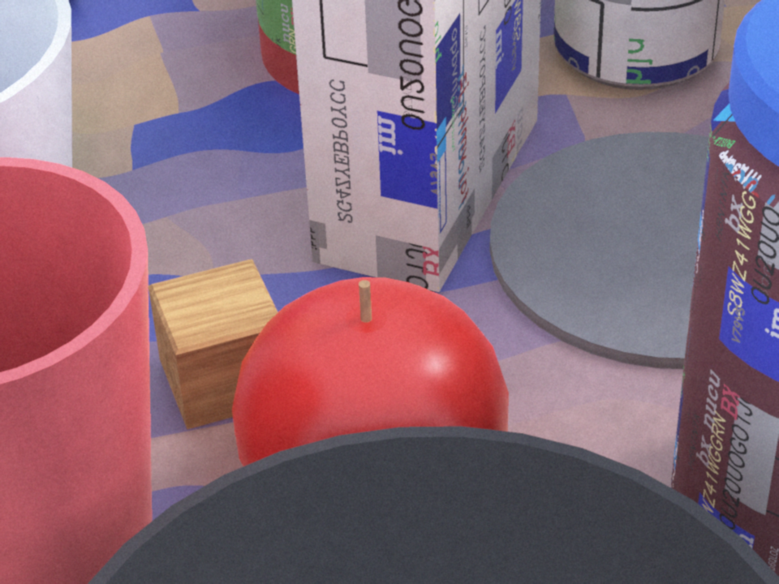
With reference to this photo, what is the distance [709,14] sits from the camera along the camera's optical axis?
1.755 feet

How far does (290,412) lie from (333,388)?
0.011 meters

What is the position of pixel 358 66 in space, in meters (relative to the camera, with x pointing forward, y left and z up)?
(0.438, 0.008, 0.057)

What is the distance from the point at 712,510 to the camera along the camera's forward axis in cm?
38.7

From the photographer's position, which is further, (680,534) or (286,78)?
(286,78)

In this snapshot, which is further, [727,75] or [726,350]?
[727,75]

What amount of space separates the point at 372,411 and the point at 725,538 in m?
0.080

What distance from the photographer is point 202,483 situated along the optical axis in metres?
0.428

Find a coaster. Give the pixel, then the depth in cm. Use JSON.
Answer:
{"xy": [607, 244], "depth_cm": 48.6}

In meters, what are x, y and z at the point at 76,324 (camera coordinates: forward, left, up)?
(0.383, 0.069, -0.007)

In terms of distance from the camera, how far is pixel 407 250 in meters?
0.472

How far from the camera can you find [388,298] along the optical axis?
39.0 cm

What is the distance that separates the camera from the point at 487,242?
494 millimetres

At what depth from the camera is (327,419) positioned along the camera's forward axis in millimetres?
373

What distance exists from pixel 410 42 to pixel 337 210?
0.206 feet

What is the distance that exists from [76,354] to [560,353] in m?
0.172

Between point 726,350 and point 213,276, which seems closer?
point 726,350

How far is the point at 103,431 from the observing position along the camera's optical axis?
0.341m
